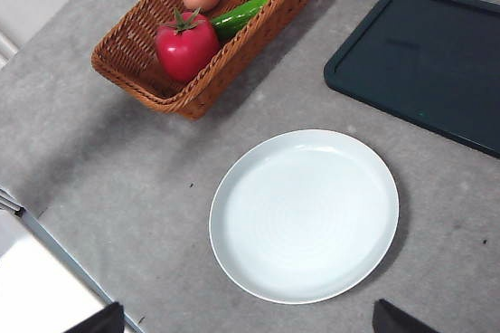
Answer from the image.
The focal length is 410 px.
Input: I want to know how far the plate is from the camera. [cm]
Output: 40.7
Input: What's the actual width across the tomato at (185,41), in cm?
Output: 7.4
Input: Edge to edge, how wide is the plate, in cm?
Output: 18.3
